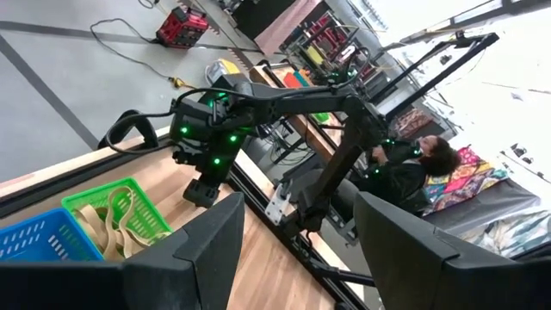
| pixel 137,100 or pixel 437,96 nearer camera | Pixel 137,100. |
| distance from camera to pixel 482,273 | 0.049 metres. |
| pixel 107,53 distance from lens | 2.169 metres. |
